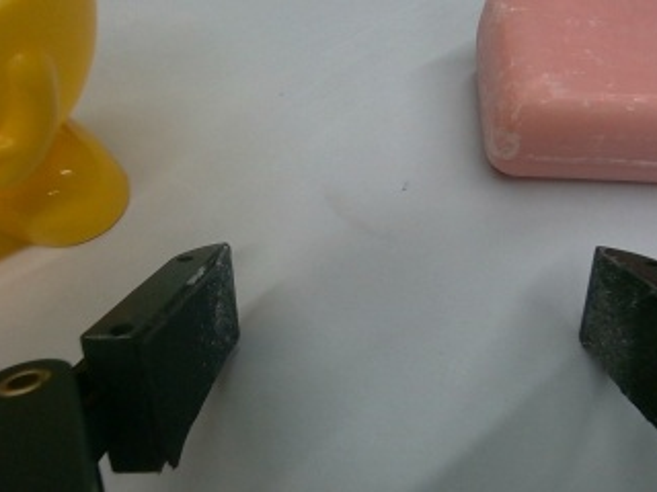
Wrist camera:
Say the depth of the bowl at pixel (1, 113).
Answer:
It's about 79 millimetres away.
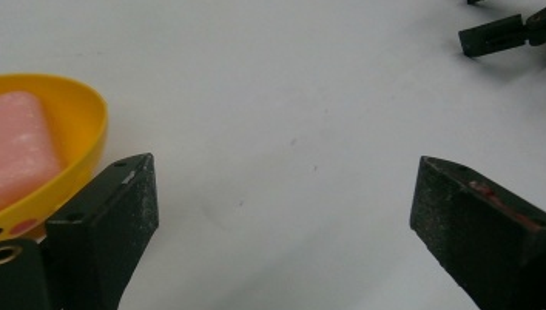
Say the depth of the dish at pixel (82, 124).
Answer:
It's about 153 millimetres away.
